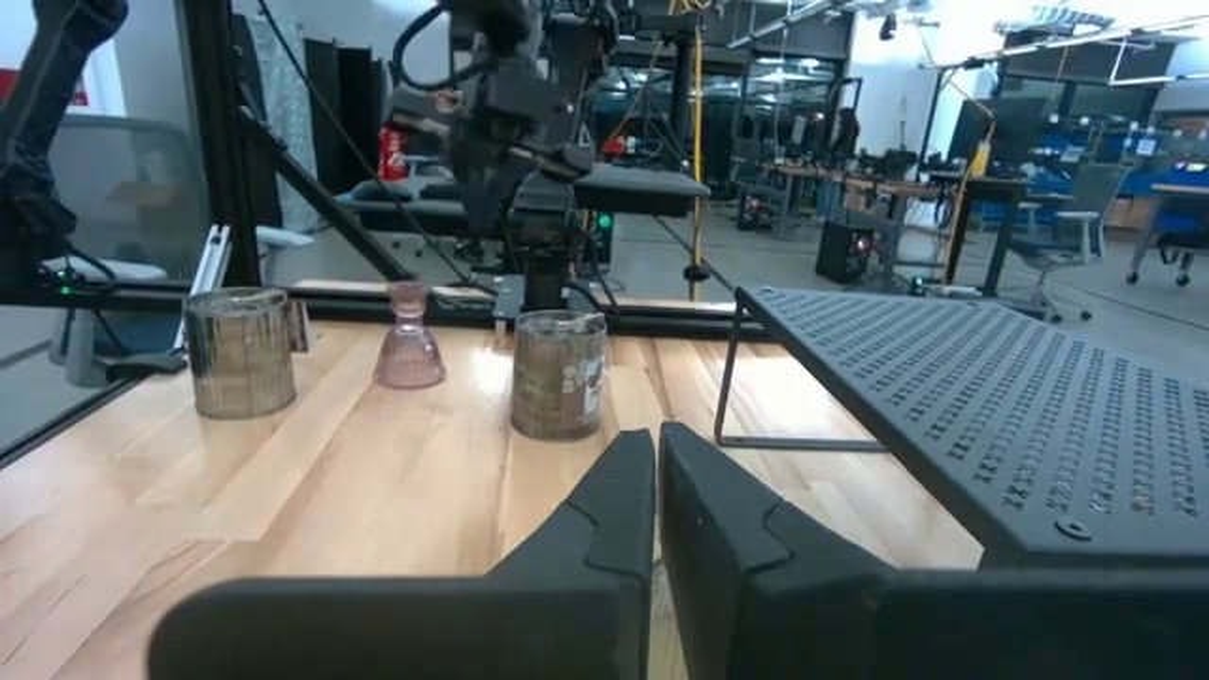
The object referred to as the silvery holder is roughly 0.11 metres long.
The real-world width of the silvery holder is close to 0.07 metres.
